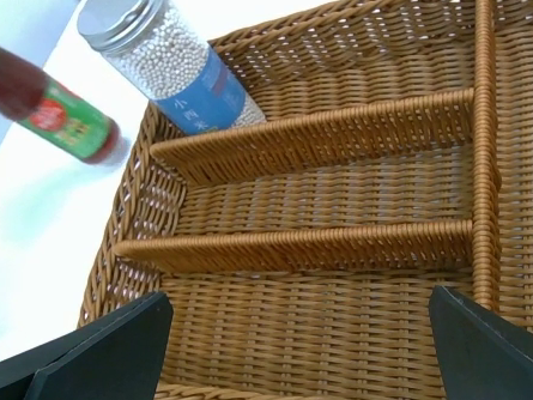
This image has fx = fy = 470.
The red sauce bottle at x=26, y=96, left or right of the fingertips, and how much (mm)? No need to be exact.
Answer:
left by 241
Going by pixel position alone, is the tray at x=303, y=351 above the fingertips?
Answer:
no
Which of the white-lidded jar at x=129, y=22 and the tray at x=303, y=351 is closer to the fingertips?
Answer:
tray
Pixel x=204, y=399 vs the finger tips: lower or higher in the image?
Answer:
lower
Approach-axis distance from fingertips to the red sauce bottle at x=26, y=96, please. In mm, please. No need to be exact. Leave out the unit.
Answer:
273
